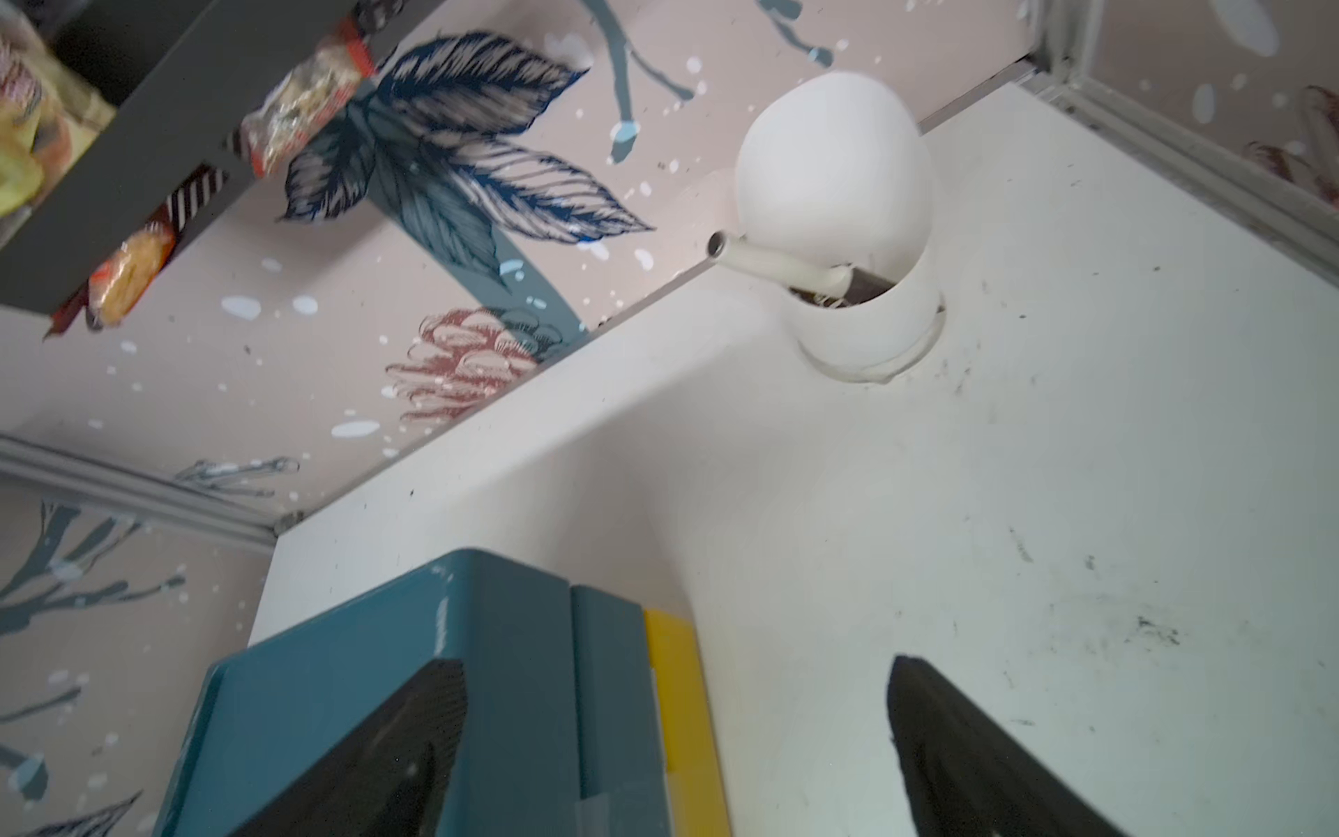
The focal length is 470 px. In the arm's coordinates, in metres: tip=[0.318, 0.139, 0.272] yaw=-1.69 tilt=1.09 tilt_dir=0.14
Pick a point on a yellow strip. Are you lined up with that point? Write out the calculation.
Yellow strip: at (671, 640)
Where the gripper would land if it went straight down: (858, 719)
Offset right in the picture: about -0.108 m
Offset up in the picture: about 0.042 m
Picture right, in the arm's axes = (cos(yaw), sin(yaw)) = (cos(-1.69), sin(-1.69)) = (-0.119, -0.993)
Picture up, in the arm's axes = (-sin(yaw), cos(yaw)) = (0.993, -0.119)
Move = offset right * picture right + offset up * picture up = -0.108 * (-0.119, -0.993) + 0.042 * (0.993, -0.119) = (0.055, 0.102) m
New position = tip + move = (0.318, 0.139) + (0.055, 0.102) = (0.373, 0.241) m
Distance to move = sqrt(0.055^2 + 0.102^2) = 0.116 m
Lined up (within 0.02 m)? 0.116 >= 0.02, so no
